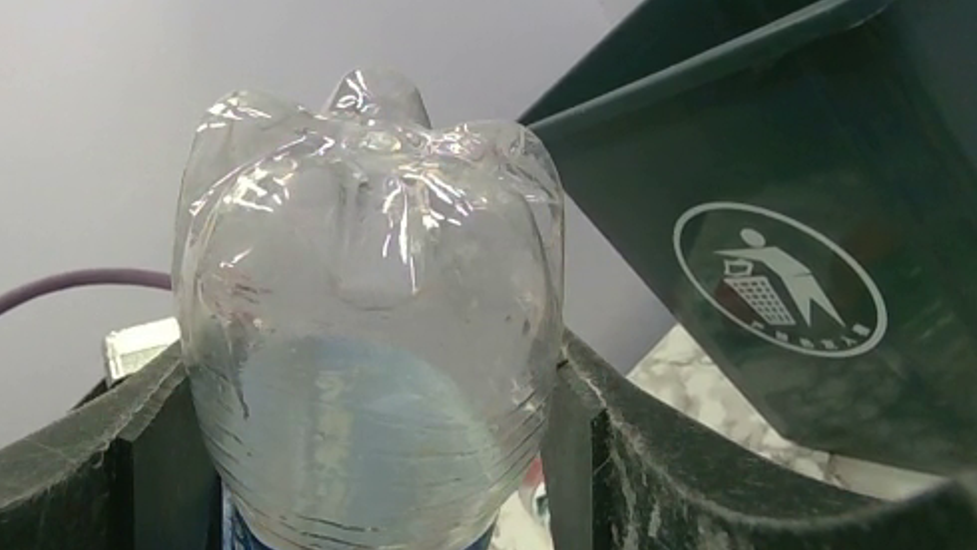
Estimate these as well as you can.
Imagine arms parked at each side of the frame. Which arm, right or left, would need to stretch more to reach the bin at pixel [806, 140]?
Left
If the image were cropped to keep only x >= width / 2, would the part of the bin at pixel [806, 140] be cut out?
No
